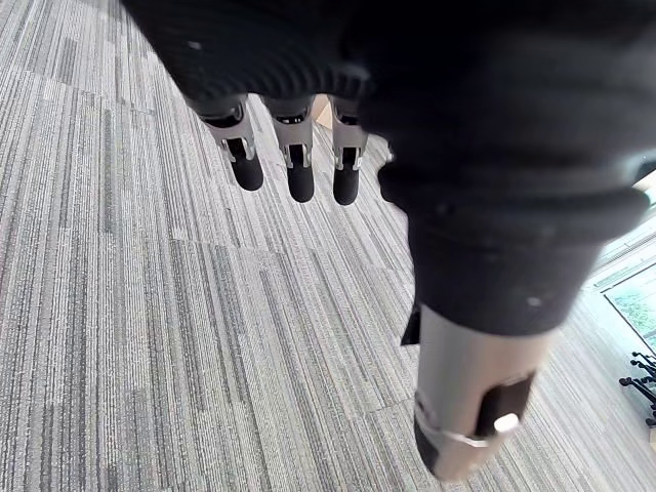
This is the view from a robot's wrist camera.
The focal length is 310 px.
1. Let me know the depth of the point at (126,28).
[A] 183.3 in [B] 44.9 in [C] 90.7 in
[B] 44.9 in
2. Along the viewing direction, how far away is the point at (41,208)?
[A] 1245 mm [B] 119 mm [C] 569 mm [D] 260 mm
[C] 569 mm
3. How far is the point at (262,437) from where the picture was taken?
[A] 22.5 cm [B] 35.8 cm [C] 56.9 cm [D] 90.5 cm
[C] 56.9 cm
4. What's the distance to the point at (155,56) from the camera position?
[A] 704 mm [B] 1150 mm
[B] 1150 mm
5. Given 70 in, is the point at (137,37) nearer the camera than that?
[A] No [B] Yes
[B] Yes
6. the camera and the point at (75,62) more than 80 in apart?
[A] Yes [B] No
[B] No
